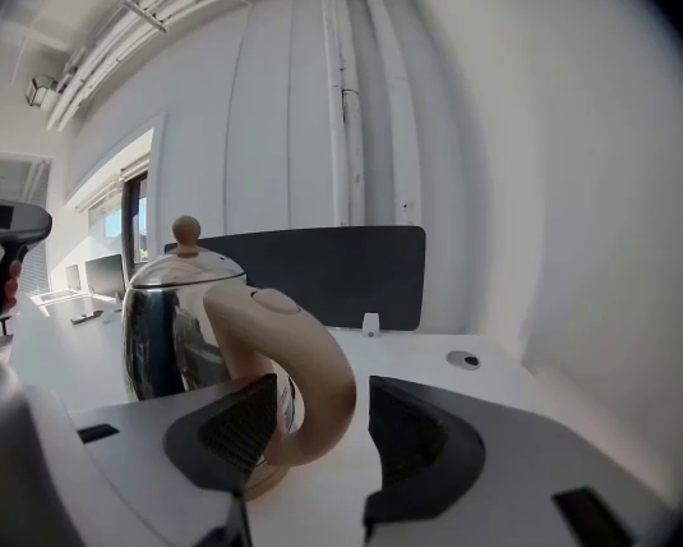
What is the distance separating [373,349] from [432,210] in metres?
0.551

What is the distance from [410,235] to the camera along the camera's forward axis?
1.321ft

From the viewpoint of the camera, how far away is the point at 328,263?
0.433m

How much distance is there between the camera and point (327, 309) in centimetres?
45.3

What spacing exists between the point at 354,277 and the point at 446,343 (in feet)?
0.890

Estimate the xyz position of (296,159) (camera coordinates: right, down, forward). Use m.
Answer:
(-0.167, -0.448, 0.682)

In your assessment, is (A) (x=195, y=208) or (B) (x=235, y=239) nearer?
(B) (x=235, y=239)

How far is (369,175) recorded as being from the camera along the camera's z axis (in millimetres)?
671

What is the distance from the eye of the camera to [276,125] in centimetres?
66.7

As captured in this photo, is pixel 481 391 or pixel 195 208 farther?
pixel 195 208

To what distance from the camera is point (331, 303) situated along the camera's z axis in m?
0.448

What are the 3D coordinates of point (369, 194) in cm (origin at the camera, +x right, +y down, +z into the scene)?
(10.5, -28.5, 67.9)

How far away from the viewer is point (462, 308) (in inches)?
27.72

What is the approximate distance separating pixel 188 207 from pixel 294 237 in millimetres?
733

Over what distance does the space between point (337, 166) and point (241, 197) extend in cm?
42.5

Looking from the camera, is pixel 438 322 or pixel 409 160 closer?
pixel 409 160

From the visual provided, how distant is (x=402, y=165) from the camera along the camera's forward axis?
1.902 ft

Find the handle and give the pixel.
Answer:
(301,375)
